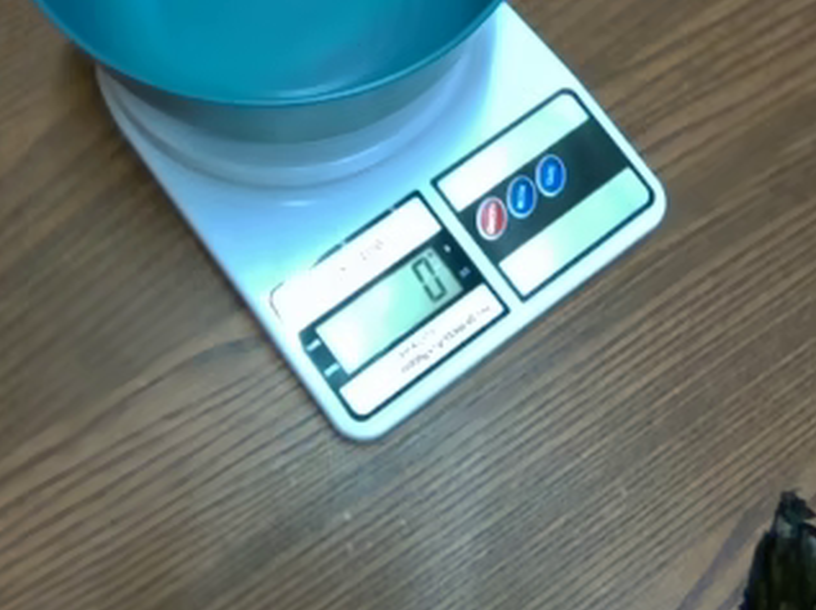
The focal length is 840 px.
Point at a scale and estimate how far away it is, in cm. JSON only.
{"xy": [400, 235], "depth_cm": 30.1}
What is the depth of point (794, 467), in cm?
29.8
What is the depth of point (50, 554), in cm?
28.5
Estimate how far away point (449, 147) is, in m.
0.311
